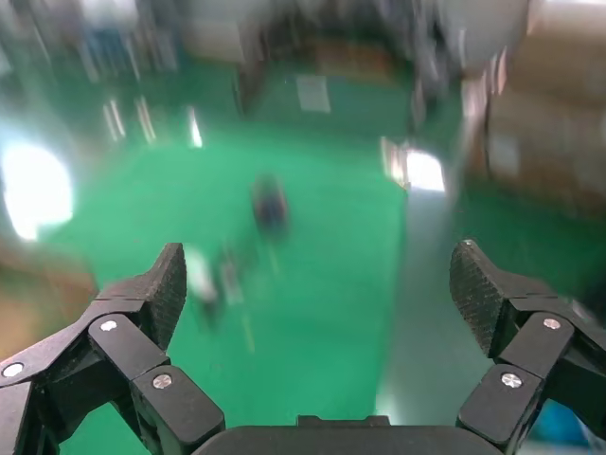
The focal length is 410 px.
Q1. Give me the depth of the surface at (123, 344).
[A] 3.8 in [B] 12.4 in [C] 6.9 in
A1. [A] 3.8 in

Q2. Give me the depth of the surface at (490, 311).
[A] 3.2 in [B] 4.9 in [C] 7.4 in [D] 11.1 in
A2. [B] 4.9 in

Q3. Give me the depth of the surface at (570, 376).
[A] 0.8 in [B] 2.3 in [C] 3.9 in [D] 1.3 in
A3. [C] 3.9 in

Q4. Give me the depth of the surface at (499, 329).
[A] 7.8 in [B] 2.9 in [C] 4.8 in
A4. [C] 4.8 in

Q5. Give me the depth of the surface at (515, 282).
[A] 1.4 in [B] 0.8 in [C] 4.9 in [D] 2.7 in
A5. [C] 4.9 in

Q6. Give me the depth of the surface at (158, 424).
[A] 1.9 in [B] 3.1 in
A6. [B] 3.1 in

